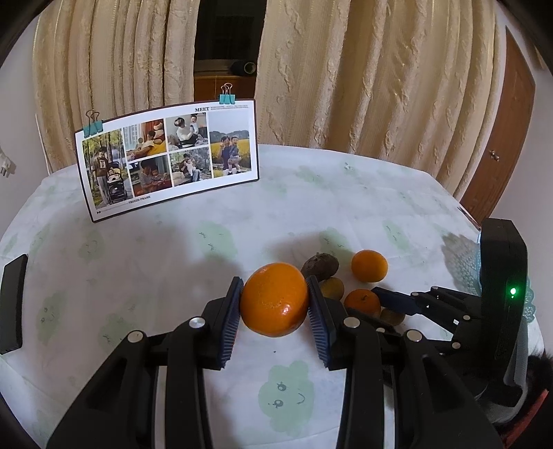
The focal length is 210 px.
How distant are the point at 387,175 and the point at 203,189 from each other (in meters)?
0.429

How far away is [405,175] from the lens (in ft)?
1.626

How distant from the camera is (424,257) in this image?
270 mm

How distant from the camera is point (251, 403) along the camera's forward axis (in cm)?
12.4

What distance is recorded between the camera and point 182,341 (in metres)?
0.063

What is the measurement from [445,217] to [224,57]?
0.875 metres

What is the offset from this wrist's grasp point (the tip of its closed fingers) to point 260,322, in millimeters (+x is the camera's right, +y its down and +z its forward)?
(-6, 10, -37)

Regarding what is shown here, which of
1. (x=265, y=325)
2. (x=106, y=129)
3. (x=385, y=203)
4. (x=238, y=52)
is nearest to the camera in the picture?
(x=265, y=325)

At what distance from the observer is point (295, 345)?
6.59 inches

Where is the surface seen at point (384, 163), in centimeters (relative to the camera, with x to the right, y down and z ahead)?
(29.1, -16.9, 48.8)

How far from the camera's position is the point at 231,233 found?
26.3cm

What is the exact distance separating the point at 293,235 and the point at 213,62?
716 millimetres

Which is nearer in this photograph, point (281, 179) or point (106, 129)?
point (106, 129)

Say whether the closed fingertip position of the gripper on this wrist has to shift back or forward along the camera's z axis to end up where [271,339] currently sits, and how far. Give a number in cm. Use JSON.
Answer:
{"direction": "forward", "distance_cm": 4.0}

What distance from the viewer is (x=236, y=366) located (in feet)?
0.482

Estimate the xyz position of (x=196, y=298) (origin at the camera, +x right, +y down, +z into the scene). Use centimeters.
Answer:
(-7.6, 6.9, 19.1)

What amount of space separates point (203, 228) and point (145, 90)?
1.478ft

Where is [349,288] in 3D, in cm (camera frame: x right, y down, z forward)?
(8.4, 6.8, 22.1)

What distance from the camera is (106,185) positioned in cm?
23.4

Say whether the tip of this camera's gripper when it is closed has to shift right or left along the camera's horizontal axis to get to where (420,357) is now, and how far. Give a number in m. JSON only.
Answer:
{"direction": "right", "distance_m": 0.051}

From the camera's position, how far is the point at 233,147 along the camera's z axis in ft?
1.047

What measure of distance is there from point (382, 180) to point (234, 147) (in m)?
0.339

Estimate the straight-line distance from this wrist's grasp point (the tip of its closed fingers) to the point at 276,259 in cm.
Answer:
11.1

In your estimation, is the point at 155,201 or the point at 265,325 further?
the point at 155,201

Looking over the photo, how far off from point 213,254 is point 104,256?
14.6cm

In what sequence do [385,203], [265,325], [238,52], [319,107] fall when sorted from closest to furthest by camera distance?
[265,325]
[385,203]
[319,107]
[238,52]

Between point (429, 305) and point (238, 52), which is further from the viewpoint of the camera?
point (238, 52)
